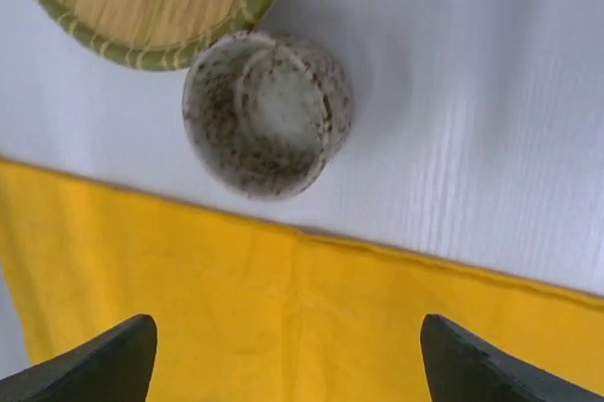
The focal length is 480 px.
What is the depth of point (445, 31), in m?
0.190
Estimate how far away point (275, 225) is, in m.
0.268
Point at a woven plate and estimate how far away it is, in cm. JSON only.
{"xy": [147, 10], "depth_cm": 22.7}
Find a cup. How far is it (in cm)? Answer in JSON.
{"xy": [268, 96], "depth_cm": 23.0}
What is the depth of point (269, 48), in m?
0.202
